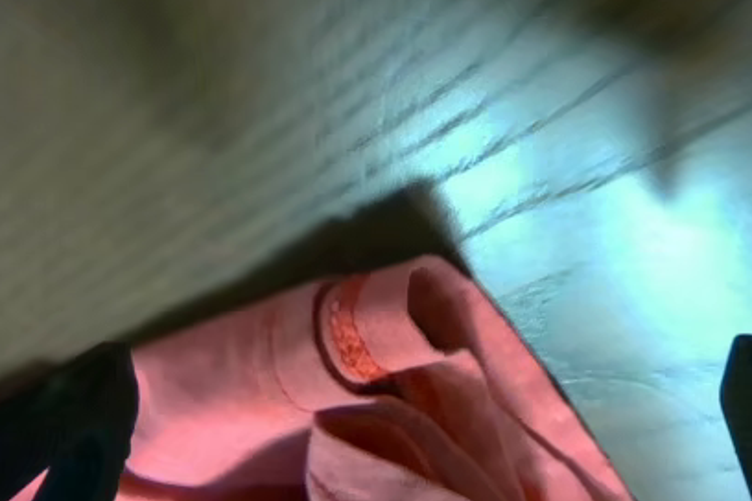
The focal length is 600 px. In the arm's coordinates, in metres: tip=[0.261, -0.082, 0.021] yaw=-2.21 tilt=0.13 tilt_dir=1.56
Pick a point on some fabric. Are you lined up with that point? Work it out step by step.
Fabric: pixel (362, 391)
Where the gripper would land: (439, 272)
Offset right in the picture ≈ -0.014 m
Offset up in the picture ≈ -0.022 m
Picture right, in the arm's axes = (cos(yaw), sin(yaw)) = (cos(-2.21), sin(-2.21)) = (-0.597, -0.803)
Picture up, in the arm's axes = (-sin(yaw), cos(yaw)) = (0.803, -0.597)
Move = offset right * picture right + offset up * picture up = -0.014 * (-0.597, -0.803) + (-0.022) * (0.803, -0.597) = (-0.009, 0.024) m
Goal = tip + move = (0.261, -0.082) + (-0.009, 0.024) = (0.252, -0.058) m
Distance to move = sqrt((-0.009)^2 + 0.024^2) = 0.026 m
Lined up (within 0.02 m)? 0.026 >= 0.02, so no
